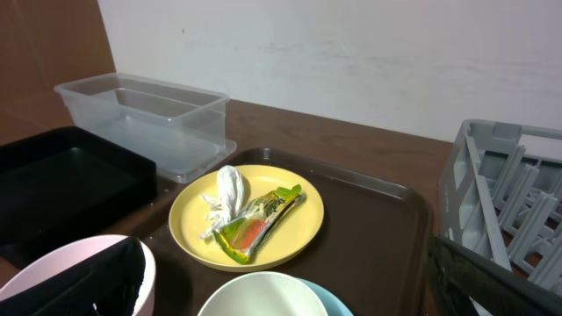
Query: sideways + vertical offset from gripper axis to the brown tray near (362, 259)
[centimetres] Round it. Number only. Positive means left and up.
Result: -9, -15
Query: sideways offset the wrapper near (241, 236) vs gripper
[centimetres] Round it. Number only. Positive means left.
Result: 4
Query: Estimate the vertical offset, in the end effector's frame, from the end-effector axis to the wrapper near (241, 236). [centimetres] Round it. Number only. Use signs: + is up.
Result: -14
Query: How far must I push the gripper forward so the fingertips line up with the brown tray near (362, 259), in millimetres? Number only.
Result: 159
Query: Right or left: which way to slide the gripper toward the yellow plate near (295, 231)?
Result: right
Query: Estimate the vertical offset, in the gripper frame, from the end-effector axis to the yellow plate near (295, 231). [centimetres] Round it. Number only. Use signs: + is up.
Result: -15
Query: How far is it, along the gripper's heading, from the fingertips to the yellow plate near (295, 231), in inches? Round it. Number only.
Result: 8
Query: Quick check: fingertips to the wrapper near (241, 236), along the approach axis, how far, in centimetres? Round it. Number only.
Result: 18
